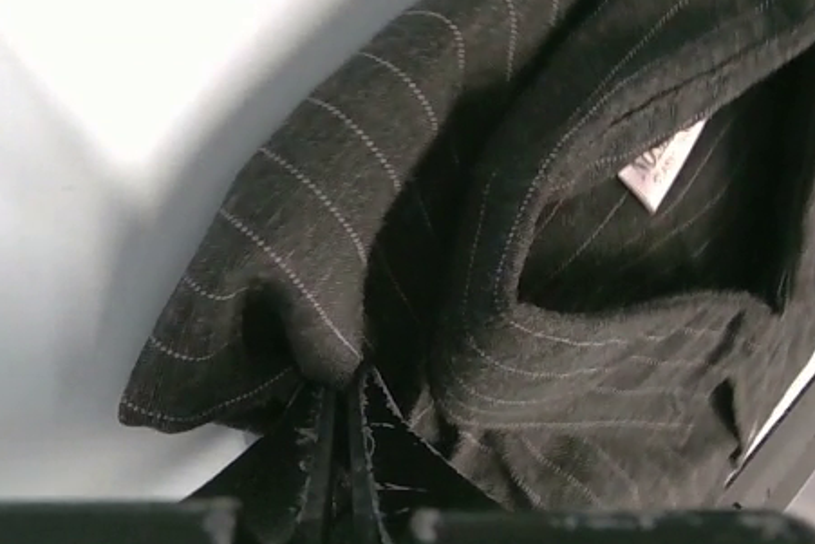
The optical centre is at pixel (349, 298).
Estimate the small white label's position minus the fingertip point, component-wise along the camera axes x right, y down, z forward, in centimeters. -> 7.3, -4.4, 1.2
